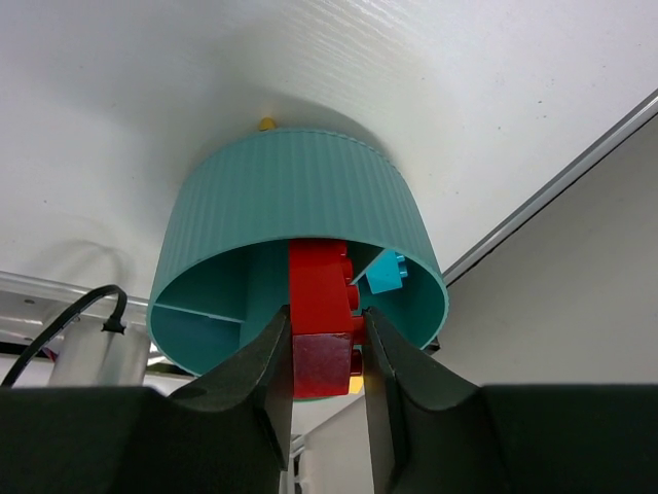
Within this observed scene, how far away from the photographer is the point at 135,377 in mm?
316

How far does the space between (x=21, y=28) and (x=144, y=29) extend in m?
0.05

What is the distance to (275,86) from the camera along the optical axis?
203 millimetres

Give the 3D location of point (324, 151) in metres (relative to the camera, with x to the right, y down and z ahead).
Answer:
(-0.006, -0.047, 0.188)

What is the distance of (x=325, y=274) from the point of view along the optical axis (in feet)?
0.48

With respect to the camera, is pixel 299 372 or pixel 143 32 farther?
pixel 143 32

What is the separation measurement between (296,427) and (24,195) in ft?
1.54

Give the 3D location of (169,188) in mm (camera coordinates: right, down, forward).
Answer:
(-102, -39, 245)

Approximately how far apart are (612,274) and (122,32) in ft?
1.11

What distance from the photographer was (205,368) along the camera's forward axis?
0.23m

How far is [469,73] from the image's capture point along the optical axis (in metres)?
0.21

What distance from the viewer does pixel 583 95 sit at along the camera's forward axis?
0.23 metres

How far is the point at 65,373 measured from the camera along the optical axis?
0.29 m

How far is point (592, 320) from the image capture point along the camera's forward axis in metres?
0.30

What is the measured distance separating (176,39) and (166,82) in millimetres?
23

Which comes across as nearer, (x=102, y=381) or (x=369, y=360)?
(x=369, y=360)

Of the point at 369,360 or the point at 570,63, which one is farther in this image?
the point at 570,63

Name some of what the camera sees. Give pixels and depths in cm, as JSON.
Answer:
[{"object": "red plastic brick", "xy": [319, 278], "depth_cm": 14.5}, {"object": "round teal dish", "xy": [288, 185], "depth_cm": 16.8}]
